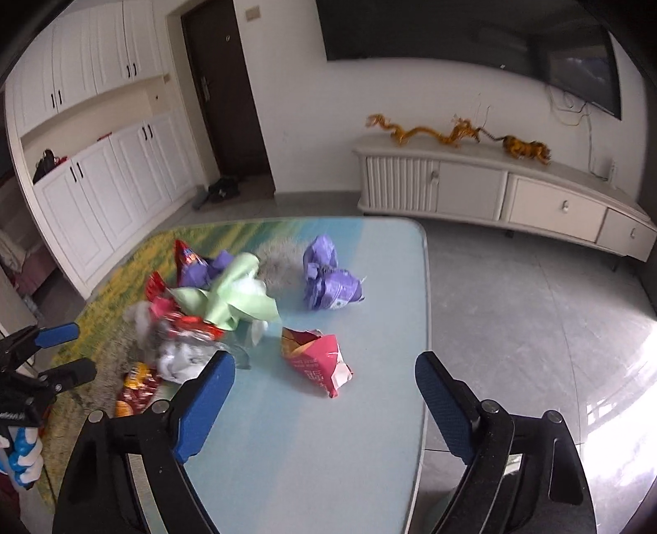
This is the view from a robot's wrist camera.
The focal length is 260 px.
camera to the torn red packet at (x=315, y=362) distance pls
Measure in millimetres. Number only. 172
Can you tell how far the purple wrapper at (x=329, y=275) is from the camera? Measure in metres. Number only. 0.218
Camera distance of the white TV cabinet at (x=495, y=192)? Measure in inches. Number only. 33.1
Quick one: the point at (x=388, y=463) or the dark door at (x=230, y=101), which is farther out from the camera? dark door at (x=230, y=101)
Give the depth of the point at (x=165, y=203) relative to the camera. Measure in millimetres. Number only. 1865
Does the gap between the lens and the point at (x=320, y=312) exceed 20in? nope
